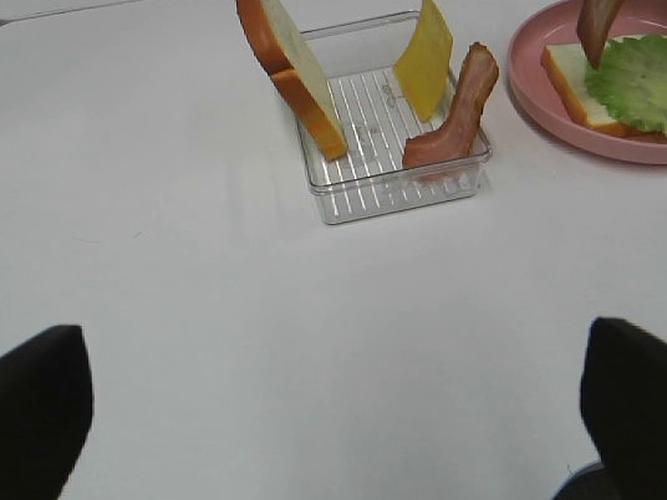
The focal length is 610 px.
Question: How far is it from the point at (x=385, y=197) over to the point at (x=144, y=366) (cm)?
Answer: 20.2 cm

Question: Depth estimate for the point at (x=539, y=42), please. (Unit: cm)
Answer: 55.4 cm

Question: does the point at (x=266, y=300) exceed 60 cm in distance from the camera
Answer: no

